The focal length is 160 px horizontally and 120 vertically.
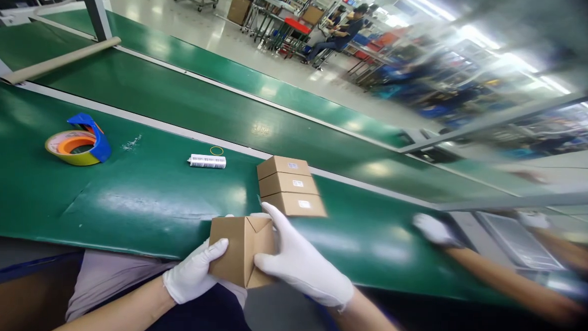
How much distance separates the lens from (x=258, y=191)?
1.560 ft

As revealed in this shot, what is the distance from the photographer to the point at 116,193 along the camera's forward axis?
222 millimetres

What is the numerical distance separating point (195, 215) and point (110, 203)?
18.9cm

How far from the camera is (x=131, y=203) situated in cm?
23.7

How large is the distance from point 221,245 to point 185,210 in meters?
0.157

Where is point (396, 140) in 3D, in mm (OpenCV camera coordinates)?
(783, -286, 1758)

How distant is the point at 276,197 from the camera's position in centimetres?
40.8

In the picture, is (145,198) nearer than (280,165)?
Yes

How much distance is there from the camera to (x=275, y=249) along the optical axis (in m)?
0.288

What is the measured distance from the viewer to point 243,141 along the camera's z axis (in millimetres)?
560

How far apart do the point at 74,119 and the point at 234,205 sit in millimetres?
462

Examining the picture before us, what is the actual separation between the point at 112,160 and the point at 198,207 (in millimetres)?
265

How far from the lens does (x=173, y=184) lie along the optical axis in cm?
31.3

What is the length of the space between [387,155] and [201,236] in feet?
3.971

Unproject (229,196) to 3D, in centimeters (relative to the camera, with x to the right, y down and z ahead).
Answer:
(-16.6, 11.6, 40.2)

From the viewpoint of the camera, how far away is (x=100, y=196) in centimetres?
20.0

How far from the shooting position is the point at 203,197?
35.1cm

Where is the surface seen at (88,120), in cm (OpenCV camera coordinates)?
(-42.4, -13.1, 19.1)

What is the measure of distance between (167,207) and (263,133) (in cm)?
49.7
